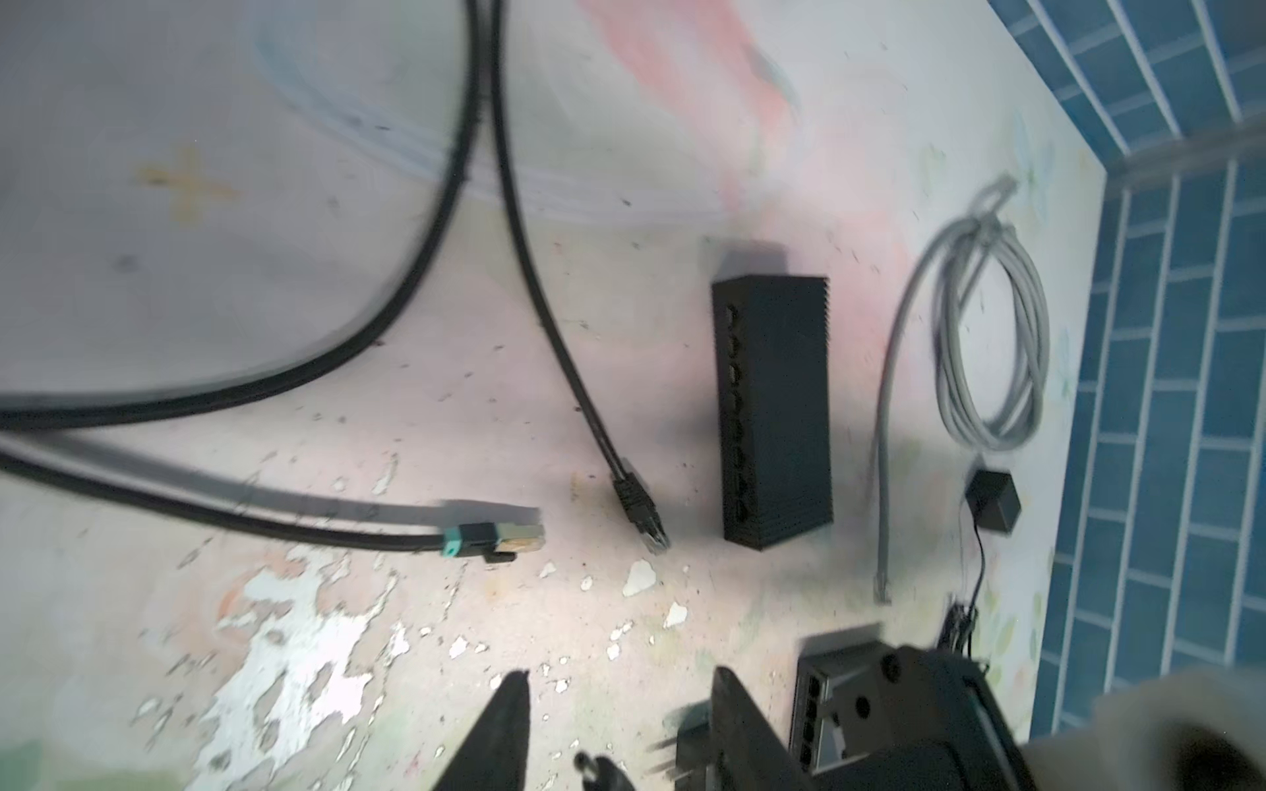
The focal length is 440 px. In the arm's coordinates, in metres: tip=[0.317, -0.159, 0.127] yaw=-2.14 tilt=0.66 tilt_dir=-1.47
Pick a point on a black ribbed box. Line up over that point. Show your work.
Black ribbed box: at (767, 308)
Where the gripper would land: (483, 549)
Error right in the picture ≈ 0.146 m
Error up in the picture ≈ 0.099 m
Picture right, in the arm's axes = (cos(yaw), sin(yaw)) = (cos(-2.14), sin(-2.14)) = (-0.539, -0.842)
Picture up, in the arm's axes = (-sin(yaw), cos(yaw)) = (0.842, -0.539)
Move = error right × picture right + error up × picture up = 0.146 × (-0.539, -0.842) + 0.099 × (0.842, -0.539) = (0.005, -0.176) m
Target = tip + move = (0.317, -0.159) + (0.005, -0.176) = (0.322, -0.335) m
Length of the move = √(0.005² + (-0.176)²) = 0.176 m
Already lined up (within 0.02 m)? 0.176 ≥ 0.02, so no
